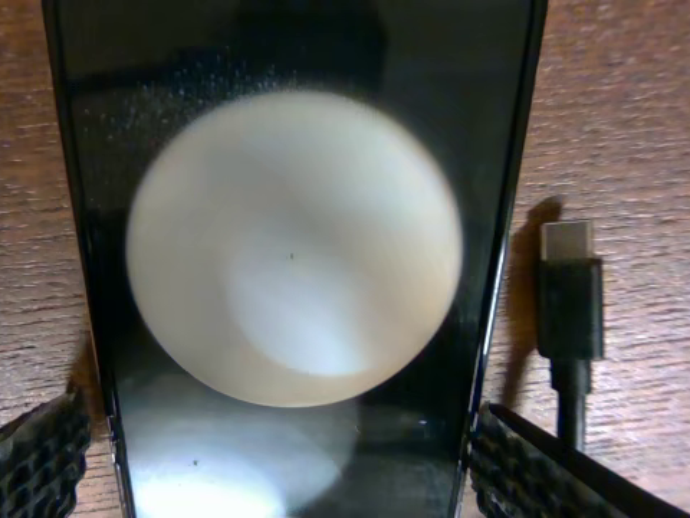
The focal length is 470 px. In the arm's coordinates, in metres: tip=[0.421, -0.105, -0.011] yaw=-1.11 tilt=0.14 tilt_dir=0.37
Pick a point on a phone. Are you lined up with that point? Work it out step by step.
Phone: pixel (220, 455)
Spot straight below the gripper: (282, 424)
Gap right in the image ≈ -0.012 m
Gap up in the image ≈ -0.004 m
Image right, in the arm's axes = (cos(yaw), sin(yaw)) = (cos(-1.11), sin(-1.11)) = (0.445, -0.896)
Image up, in the arm's axes = (-sin(yaw), cos(yaw)) = (0.896, 0.445)
Move = gap right × image right + gap up × image up = -0.012 × (0.445, -0.896) + (-0.004) × (0.896, 0.445) = (-0.009, 0.009) m
Target = tip + move = (0.421, -0.105) + (-0.009, 0.009) = (0.412, -0.096) m
Length of the move = √((-0.009)² + 0.009²) = 0.013 m
Lined up (within 0.02 m)? 0.013 < 0.02, so yes
